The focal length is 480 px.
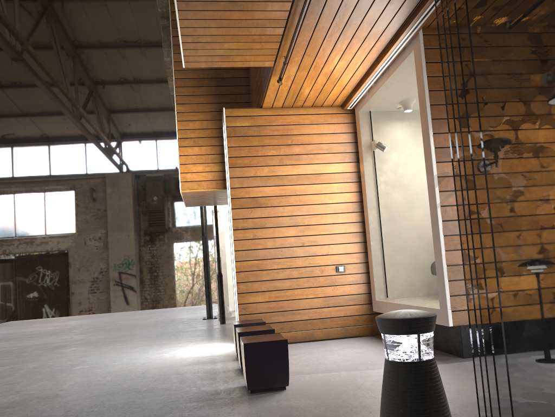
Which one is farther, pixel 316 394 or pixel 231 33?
pixel 231 33

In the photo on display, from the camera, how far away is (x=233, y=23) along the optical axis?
4.13 m

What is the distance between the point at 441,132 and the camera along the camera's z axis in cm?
438

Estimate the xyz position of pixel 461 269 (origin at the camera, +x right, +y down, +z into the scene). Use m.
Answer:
(1.64, 0.33, 4.29)

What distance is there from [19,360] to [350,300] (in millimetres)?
4465

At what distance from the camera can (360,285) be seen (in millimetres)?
6250

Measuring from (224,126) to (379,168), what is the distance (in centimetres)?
207

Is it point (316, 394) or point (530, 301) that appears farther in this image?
point (316, 394)

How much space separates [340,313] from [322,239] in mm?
975

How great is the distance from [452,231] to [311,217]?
2247 mm

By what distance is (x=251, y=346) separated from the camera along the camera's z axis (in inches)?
144

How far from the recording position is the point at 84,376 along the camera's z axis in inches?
194

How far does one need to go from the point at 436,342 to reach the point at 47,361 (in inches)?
186

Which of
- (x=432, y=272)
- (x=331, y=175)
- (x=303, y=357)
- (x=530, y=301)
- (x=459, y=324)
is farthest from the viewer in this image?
(x=331, y=175)

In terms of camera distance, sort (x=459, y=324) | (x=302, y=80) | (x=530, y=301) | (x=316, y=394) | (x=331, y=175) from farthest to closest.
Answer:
(x=331, y=175), (x=302, y=80), (x=459, y=324), (x=316, y=394), (x=530, y=301)

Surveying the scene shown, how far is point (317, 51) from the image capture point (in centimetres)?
483

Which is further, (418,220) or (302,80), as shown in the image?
(418,220)

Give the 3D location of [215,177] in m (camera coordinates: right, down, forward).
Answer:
(-0.94, -0.84, 7.31)

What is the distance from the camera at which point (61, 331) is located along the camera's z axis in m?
10.4

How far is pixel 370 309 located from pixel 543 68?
15.5ft

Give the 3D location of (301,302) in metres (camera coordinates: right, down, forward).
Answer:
(0.31, 0.89, 6.13)

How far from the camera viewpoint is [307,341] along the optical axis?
6.21m

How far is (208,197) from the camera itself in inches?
313
